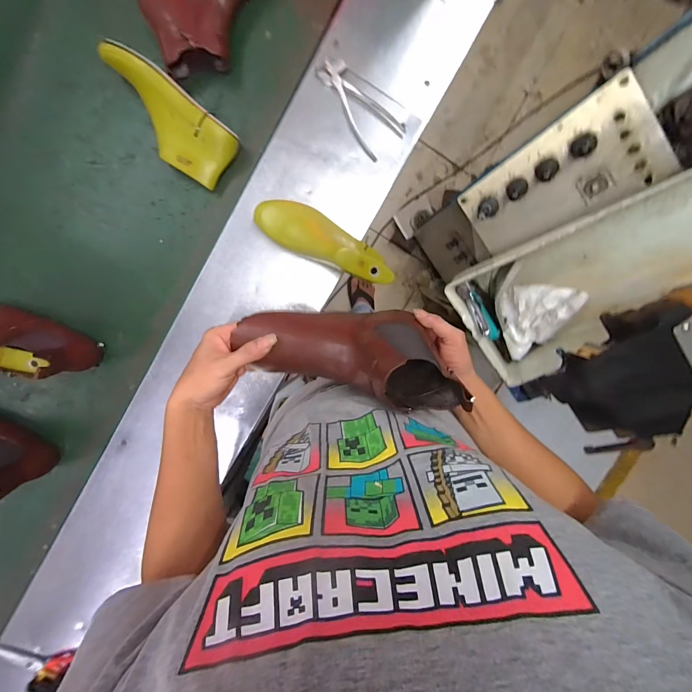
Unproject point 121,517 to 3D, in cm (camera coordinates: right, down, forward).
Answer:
(-50.9, 38.9, 76.1)

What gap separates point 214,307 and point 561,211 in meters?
0.770

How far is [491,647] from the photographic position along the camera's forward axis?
17.6 centimetres

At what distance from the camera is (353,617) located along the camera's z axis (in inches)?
7.77

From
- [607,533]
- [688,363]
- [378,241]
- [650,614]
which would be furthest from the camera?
[378,241]

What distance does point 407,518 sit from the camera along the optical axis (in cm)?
26.3

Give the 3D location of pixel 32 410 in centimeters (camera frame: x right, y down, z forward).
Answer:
(-68.2, 14.0, 73.0)

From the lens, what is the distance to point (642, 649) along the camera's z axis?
0.583ft

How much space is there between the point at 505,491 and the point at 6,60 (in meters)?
1.106

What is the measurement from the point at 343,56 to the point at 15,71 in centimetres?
64.0

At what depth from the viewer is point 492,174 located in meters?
0.774

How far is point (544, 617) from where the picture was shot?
0.615 feet

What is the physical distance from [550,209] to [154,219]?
0.845 metres

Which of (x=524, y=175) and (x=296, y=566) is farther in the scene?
(x=524, y=175)

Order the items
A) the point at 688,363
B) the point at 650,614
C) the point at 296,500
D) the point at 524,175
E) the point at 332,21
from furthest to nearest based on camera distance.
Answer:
the point at 524,175
the point at 332,21
the point at 688,363
the point at 296,500
the point at 650,614

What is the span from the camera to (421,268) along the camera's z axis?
1.490m

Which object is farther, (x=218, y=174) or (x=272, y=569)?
(x=218, y=174)

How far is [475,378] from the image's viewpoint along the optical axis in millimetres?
462

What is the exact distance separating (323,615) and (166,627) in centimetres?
12.0

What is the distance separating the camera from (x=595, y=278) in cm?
69.0

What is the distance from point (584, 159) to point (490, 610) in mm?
825

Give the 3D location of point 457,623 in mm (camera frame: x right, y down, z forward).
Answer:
(63, 156, 188)

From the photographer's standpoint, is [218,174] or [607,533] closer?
[607,533]
